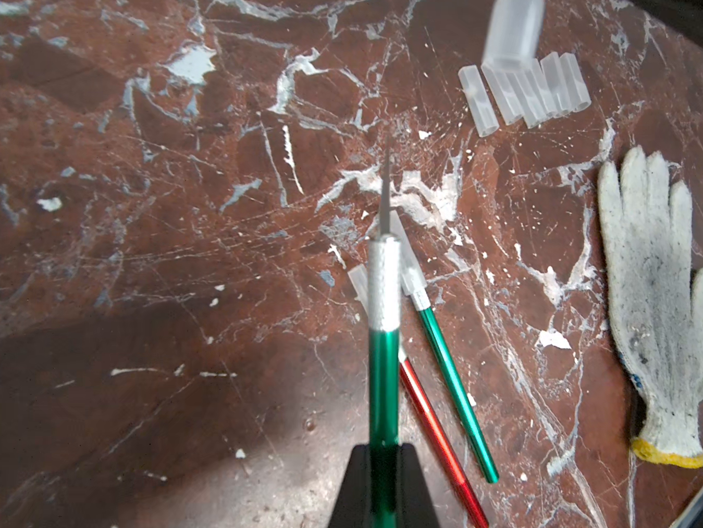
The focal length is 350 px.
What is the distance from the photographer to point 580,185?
0.242 meters

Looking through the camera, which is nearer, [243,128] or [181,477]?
[181,477]

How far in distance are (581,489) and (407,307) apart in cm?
15.9

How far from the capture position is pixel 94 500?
0.132 metres

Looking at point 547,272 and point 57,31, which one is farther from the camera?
point 547,272

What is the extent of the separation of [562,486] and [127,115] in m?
0.289

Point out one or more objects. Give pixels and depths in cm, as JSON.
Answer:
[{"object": "green knife", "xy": [453, 381], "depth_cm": 17.7}, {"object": "red marble-patterned desk", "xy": [154, 224], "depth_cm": 15.0}, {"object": "red knife", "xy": [442, 439], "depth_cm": 17.1}]

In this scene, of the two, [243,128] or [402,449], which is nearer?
[402,449]

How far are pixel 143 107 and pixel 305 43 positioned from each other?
83 millimetres

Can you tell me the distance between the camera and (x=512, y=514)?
18.7 centimetres

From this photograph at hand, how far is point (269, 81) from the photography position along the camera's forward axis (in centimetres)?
17.4

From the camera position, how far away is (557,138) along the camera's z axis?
24.0 cm

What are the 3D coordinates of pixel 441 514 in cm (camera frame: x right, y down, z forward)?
(4.6, 11.8, 17.3)

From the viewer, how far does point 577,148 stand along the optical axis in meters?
0.247

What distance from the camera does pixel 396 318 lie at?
0.076 m

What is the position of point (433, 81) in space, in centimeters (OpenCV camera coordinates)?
(5.0, -10.3, 20.8)

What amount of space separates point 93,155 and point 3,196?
0.100 ft

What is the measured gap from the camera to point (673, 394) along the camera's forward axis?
0.770 feet
